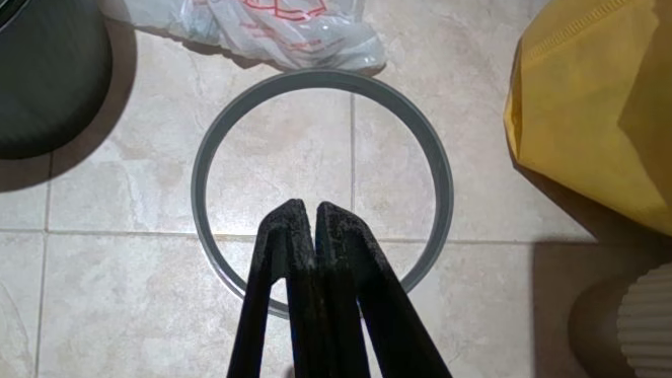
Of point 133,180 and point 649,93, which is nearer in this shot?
point 649,93

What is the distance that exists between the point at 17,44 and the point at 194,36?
0.232m

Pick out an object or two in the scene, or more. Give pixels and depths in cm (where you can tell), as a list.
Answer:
- bin (16, 73): 45.9 cm
- ring (197, 184)

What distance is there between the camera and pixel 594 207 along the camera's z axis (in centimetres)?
67.7

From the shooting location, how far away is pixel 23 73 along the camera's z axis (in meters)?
0.467

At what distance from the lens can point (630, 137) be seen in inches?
21.76

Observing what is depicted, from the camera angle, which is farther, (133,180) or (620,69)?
(133,180)

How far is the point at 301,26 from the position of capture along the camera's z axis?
2.051 feet

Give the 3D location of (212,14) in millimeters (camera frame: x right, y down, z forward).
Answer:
(-121, -166, 625)

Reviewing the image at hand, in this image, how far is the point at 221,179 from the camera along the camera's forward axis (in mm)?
645

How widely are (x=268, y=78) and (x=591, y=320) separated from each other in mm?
385

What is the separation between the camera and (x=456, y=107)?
26.84 inches

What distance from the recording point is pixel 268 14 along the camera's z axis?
0.618m

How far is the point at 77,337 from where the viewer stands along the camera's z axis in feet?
1.966

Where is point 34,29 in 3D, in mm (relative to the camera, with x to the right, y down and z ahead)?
(-211, -112, 442)

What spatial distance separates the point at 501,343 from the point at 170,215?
346 mm

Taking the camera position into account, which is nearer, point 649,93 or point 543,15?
point 649,93

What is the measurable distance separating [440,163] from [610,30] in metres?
0.190
